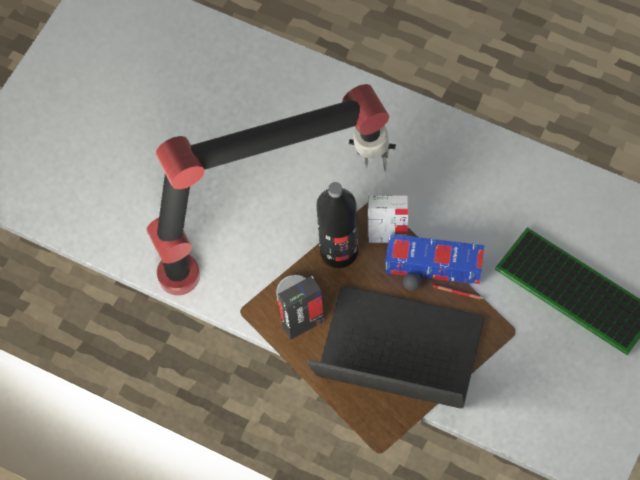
How far does the bottle at pixel (337, 226) lie from the point of view of this shot in metres? Roughly is fine. Number only.
3.7

Guess how far the laptop at pixel (400, 347) is from the lens. Give it in metres. Roughly is fine. Number only.
3.8

Work out whether the surface at (498, 55) or the box at pixel (434, 258) is the more distant one.
surface at (498, 55)

What is the distance between the camera and the surface at (454, 278) in metres? Roughly is fine. Number only.
3.8

Need depth of the surface at (68, 9) from the camera. Give it in metres. Roughly is fine. Number only.
4.2

What is the Euclidean distance between the surface at (577, 294) and the box at pixel (434, 258) in metres? Roughly is fine. Number only.
0.3

